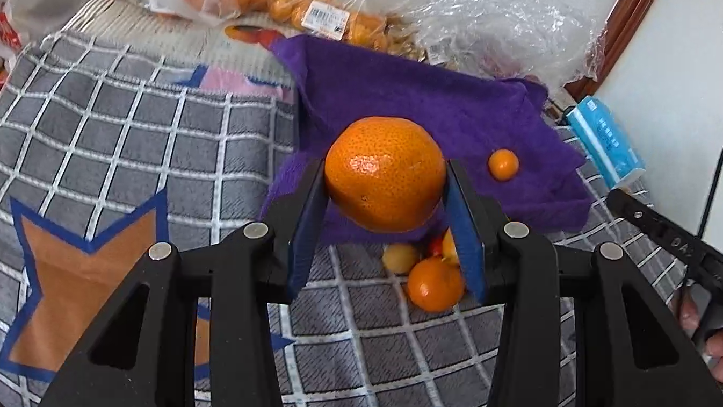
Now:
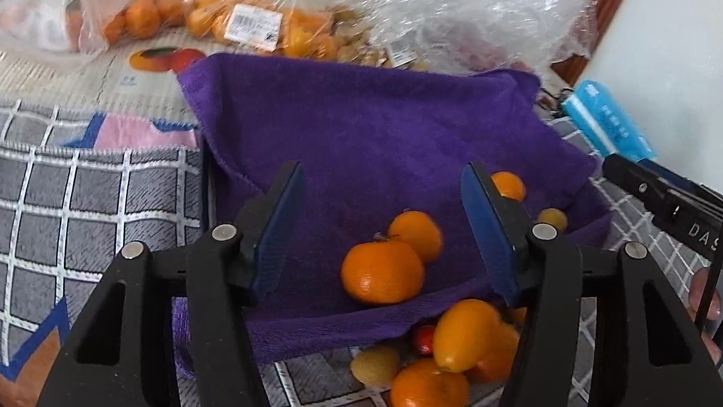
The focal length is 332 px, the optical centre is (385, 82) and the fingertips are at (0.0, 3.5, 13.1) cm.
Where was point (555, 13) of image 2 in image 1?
[560, 35]
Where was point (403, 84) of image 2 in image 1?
[437, 77]
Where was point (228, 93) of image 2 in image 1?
[309, 63]
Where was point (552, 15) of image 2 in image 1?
[556, 36]
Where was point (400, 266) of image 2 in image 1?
[416, 203]
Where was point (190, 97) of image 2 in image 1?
[285, 60]
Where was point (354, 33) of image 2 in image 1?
[402, 35]
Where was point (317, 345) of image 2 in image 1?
[360, 238]
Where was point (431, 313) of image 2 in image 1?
[442, 226]
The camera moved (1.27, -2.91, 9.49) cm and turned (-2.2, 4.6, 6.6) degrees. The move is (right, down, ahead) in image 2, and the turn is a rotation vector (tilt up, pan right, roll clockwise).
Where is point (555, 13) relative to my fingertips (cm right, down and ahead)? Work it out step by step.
Same point in image 1: (560, 35)
Lens distortion: too large to triangulate
Depth ≈ 28.2 cm
Right of the camera ≈ 16.3 cm
Down from the camera ≈ -6.6 cm
From the fingertips = (right, down, depth) − fingertips = (16.3, -6.6, 28.2) − (0.0, 3.5, 13.1) = (16.3, -10.1, 15.1) cm
Is that point where the fingertips would close? no
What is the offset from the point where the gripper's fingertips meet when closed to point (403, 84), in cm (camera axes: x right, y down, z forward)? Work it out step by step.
Same point in image 1: (437, 77)
Lens distortion: small
With the camera's turn undone = (437, 77) rotated by (2.2, -4.6, -6.6) degrees = (408, 60)
Disparity in y = 60 − 84 = -24 px
Pixels from centre = 60 − 82 = -22 px
Depth = (focal length × move down − pixels from centre × move ahead) ÷ disparity = (332 × (-2.91) − (-22) × 9.49) ÷ (-24) = (-966.12 − (-208.78)) ÷ (-24) = -757.34 ÷ (-24) = 31.6 cm
Right of the camera = (x − centre x) × depth ÷ focal length = (403 − 385) × 31.6 ÷ 332 = 1.7 cm
Down from the camera = (y − centre y) × depth ÷ focal length = (84 − 82) × 31.6 ÷ 332 = 0.2 cm
From the fingertips = (right, down, depth) − fingertips = (1.7, 0.2, 31.6) − (0.0, 3.5, 13.1) = (1.7, -3.3, 18.5) cm
Is that point where the fingertips would close? no
